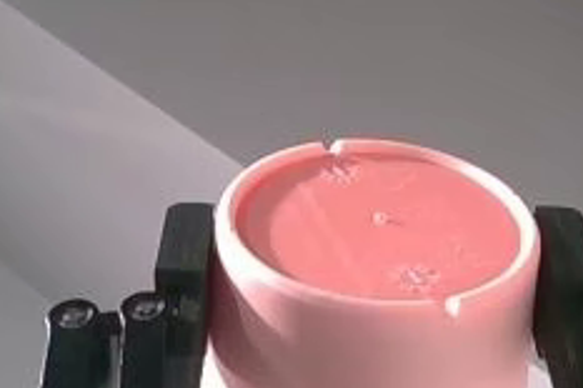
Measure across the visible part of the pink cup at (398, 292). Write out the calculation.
True size ≈ 5.1 cm
Endpoints: (213, 292), (531, 292)
Size in the image = 531 - 213 = 318 px
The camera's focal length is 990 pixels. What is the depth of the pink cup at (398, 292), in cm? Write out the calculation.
Depth = focal length · true size / size in the image = 990 · 5.1 / 318 = 15.9 cm
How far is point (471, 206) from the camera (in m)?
0.171
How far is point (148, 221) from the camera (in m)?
0.840
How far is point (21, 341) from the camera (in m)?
1.184
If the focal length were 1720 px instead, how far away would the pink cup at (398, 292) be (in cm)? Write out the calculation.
Depth = focal length · true size / size in the image = 1720 · 5.1 / 318 = 27.6 cm
